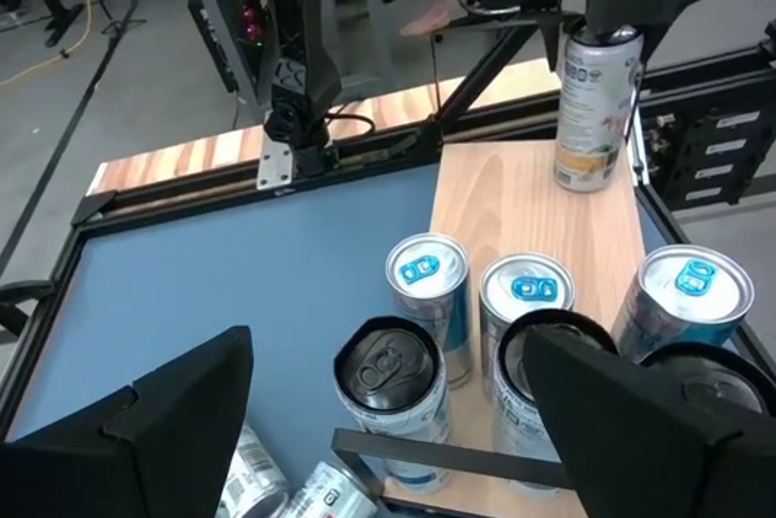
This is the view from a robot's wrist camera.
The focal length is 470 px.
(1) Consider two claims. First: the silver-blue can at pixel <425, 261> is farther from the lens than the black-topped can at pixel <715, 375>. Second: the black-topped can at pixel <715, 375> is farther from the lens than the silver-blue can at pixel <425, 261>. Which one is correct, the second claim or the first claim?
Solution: the first claim
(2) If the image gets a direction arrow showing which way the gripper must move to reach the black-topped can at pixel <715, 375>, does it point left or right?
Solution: right
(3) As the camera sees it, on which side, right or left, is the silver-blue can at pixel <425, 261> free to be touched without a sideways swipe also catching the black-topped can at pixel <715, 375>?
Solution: left
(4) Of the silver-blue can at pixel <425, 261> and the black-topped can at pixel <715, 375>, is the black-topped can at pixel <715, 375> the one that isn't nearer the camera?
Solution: no
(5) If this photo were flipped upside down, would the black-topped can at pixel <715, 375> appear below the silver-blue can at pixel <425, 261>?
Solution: no
